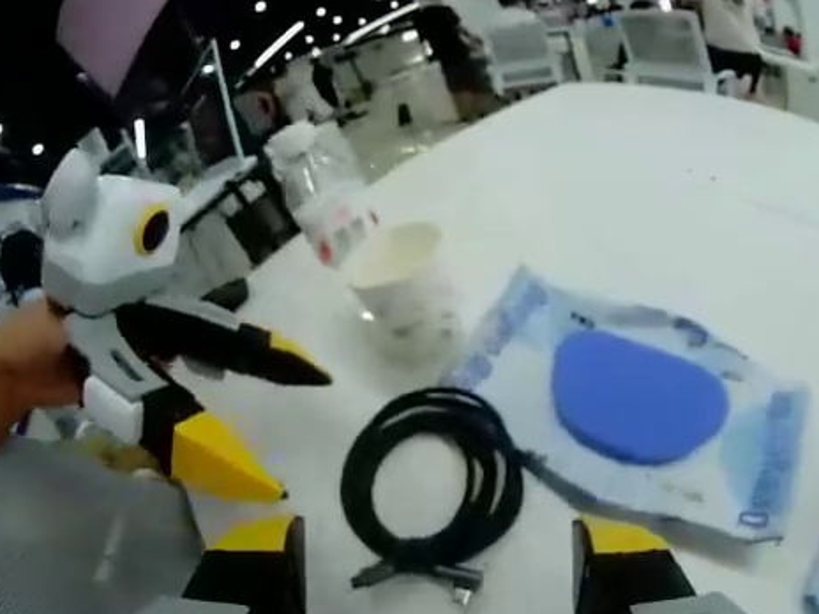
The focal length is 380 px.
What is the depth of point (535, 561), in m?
0.16
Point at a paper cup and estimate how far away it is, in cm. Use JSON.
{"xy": [401, 286], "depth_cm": 21.0}
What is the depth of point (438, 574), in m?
0.16
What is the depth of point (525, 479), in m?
0.19
